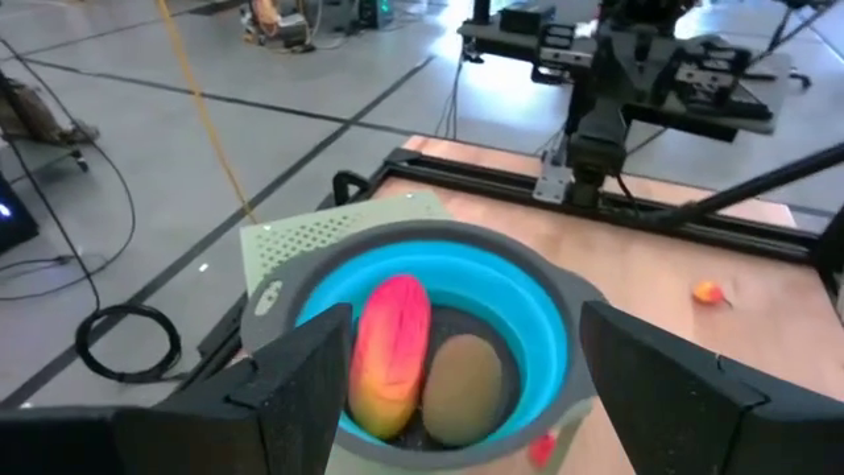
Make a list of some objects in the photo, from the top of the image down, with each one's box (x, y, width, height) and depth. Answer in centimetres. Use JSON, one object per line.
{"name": "green perforated board", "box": [240, 191, 210, 105], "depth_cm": 45.5}
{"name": "pink and yellow mango", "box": [348, 274, 83, 165], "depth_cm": 30.4}
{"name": "small orange toy fruit", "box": [692, 281, 36, 24], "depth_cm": 58.9}
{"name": "brown kiwi", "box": [422, 334, 80, 112], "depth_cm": 25.8}

